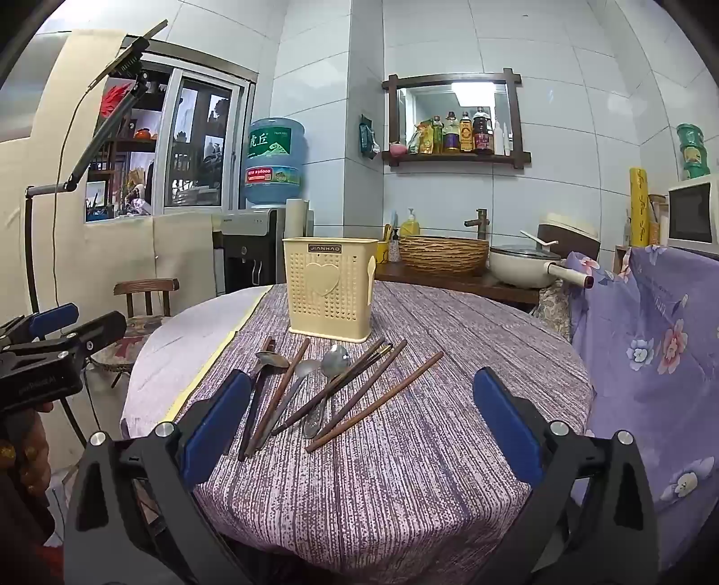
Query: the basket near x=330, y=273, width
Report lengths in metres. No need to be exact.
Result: 0.14
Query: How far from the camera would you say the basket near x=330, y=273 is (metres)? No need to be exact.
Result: 0.41
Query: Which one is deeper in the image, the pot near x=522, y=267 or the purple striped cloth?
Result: pot
